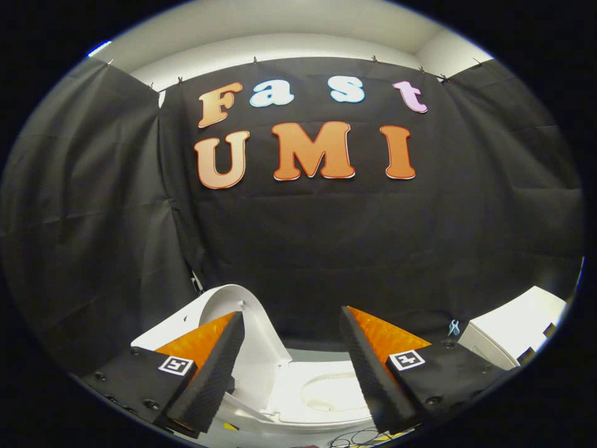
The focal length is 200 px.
**Question:** What's the range from the camera to pixel x=276, y=256?
(A) 277.3 cm
(B) 449.8 cm
(C) 170.9 cm
(D) 105.4 cm
**Answer:** (D)

**Question:** What's the spatial distance between pixel x=199, y=282 and pixel x=285, y=151?
(A) 68.6 cm
(B) 98.8 cm
**Answer:** (B)

**Question:** Let me check the distance from pixel x=206, y=135 to pixel x=157, y=116.
(A) 28.5 cm
(B) 18.1 cm
(C) 45.1 cm
(D) 71.3 cm
**Answer:** (C)

**Question:** what is distance of pixel x=206, y=135 to the camera
(A) 154.2 cm
(B) 104.9 cm
(C) 48.5 cm
(D) 71.4 cm
**Answer:** (B)

